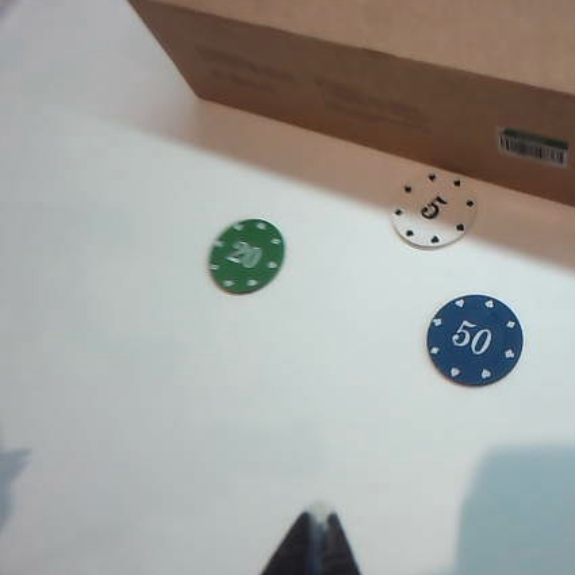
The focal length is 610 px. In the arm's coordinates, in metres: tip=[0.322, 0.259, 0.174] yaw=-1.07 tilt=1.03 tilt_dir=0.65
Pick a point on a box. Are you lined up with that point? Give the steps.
Box: pixel (505, 54)
Going straight down, the gripper lands at: (452, 553)
Offset right in the picture: about 0.034 m
Offset up in the picture: about 0.157 m
Picture right, in the arm's axes = (cos(yaw), sin(yaw)) = (cos(-1.07), sin(-1.07)) = (0.480, -0.877)
Picture up, in the arm's axes = (-sin(yaw), cos(yaw)) = (0.877, 0.480)
Move = offset right * picture right + offset up * picture up = 0.034 * (0.480, -0.877) + 0.157 * (0.877, 0.480) = (0.154, 0.046) m
Goal = tip + move = (0.322, 0.259) + (0.154, 0.046) = (0.476, 0.305) m
Length of the move = sqrt(0.154^2 + 0.046^2) = 0.161 m
Lined up (within 0.02 m)? 0.161 >= 0.02, so no
